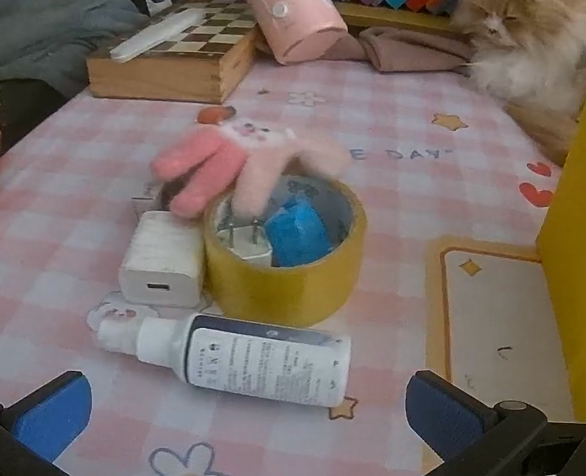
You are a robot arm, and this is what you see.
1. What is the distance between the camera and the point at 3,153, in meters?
~0.403 m
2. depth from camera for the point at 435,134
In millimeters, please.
~426 mm
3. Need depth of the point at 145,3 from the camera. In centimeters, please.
~64.3 cm
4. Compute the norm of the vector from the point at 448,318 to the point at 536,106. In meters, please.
~0.317 m
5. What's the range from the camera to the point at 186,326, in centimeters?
~20.8 cm
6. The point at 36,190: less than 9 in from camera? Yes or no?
no
